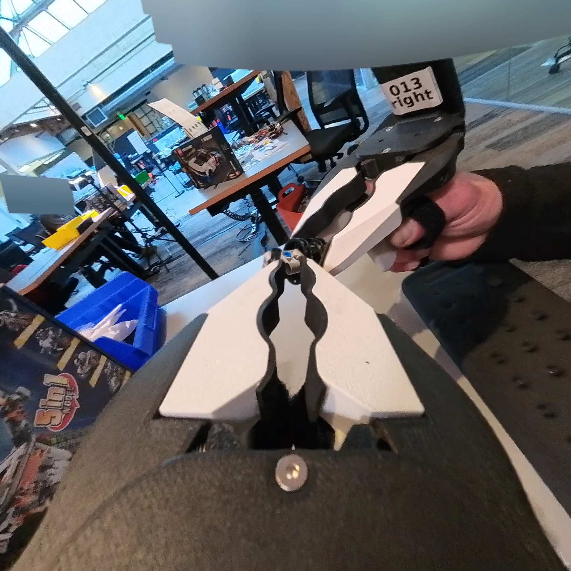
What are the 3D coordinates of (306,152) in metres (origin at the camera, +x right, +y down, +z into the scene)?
(0.117, -0.715, 1.423)

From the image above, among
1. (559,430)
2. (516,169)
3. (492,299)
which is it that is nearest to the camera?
(559,430)

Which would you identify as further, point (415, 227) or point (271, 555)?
point (415, 227)

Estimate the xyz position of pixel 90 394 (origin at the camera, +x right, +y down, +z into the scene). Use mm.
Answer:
(-239, 133, 331)

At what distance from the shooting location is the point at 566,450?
0.510ft

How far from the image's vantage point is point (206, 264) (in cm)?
156.9

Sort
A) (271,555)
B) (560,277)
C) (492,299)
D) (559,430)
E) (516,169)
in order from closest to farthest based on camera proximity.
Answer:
(271,555), (559,430), (516,169), (492,299), (560,277)

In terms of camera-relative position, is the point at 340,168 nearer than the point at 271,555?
No

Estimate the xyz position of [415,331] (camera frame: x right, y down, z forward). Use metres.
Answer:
(0.138, 0.048, 0.275)

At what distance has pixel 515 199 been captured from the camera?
0.667ft

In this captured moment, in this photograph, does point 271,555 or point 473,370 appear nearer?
point 271,555

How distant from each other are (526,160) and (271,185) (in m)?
1.884

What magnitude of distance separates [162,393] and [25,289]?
2247mm

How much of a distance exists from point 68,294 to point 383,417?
10.041ft

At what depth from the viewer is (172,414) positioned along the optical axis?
0.064 m

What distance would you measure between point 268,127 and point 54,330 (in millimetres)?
1923

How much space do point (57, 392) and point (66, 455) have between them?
0.066 m

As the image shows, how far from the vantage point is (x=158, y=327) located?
541 mm

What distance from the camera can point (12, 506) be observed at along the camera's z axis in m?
0.232

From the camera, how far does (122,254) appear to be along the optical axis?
2977mm

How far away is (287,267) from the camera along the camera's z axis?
14.5 cm

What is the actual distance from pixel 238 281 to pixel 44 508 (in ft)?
1.214

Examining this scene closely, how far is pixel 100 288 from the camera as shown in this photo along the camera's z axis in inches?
21.76
